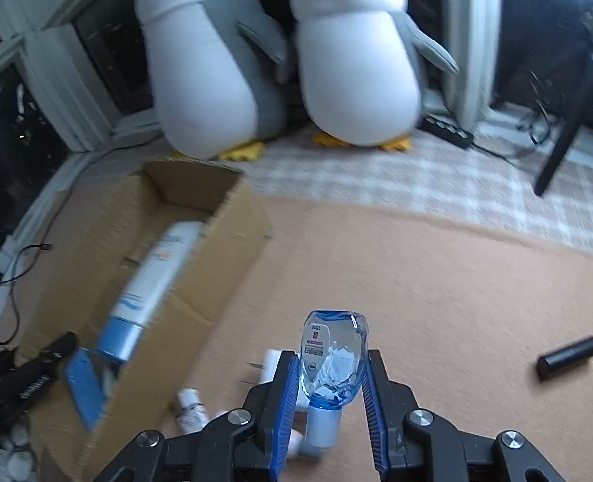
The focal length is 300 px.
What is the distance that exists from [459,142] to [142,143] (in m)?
0.501

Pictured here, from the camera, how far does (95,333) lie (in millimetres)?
251

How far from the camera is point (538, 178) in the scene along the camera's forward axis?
22.3 centimetres

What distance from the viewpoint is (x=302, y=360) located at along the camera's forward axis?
0.370 ft

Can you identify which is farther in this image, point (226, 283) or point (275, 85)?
point (275, 85)

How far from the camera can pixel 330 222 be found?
26.0 cm

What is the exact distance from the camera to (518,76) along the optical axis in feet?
0.823

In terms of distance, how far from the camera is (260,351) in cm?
20.5

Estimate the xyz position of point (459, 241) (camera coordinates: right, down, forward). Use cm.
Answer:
(12.9, -0.3, 21.8)

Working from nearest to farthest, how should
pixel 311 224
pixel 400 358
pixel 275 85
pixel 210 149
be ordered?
pixel 400 358
pixel 311 224
pixel 275 85
pixel 210 149

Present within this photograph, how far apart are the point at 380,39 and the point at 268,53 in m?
0.117

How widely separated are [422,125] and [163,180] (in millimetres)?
294

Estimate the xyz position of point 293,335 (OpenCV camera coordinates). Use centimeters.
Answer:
(-0.3, 6.6, 20.7)

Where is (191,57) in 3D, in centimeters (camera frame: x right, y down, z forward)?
(-11.3, -19.5, 26.6)

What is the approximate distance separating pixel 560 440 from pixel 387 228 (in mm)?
212

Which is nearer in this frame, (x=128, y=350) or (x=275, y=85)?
(x=128, y=350)

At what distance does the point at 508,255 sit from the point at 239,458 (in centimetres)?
23.4

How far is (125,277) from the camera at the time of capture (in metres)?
0.284

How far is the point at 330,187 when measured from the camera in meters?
0.290

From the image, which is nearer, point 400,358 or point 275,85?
point 400,358

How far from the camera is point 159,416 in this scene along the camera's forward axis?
0.179 metres

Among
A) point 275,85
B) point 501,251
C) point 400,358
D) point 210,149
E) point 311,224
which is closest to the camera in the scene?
point 400,358

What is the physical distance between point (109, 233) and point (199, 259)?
169 millimetres
